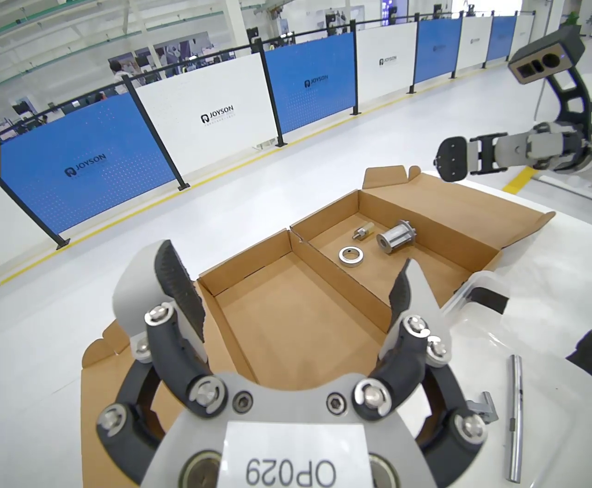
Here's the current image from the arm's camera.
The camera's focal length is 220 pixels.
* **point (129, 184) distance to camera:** 2.4 m.
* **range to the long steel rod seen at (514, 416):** 0.2 m.
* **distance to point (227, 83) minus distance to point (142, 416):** 2.3 m.
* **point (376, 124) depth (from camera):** 3.0 m.
